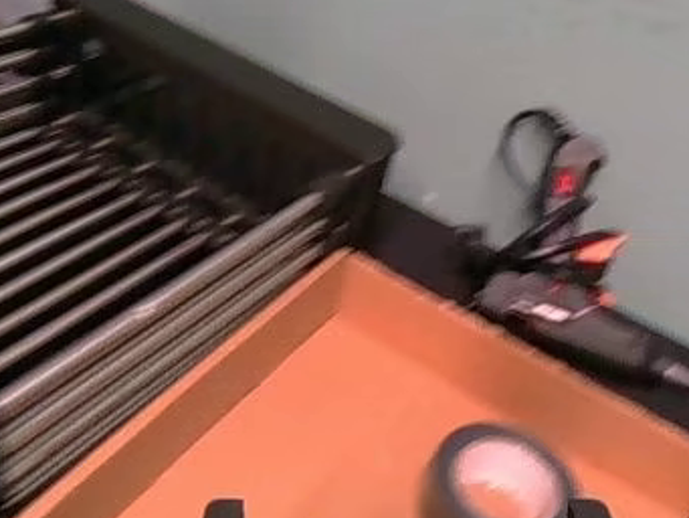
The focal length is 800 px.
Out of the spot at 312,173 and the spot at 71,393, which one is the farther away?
spot at 312,173

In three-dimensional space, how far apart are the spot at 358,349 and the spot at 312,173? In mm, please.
87

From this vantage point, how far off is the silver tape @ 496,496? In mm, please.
326

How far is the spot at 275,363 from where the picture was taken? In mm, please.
358

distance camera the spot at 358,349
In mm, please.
382

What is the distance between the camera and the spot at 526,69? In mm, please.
412

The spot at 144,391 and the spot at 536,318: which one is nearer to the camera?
spot at 144,391

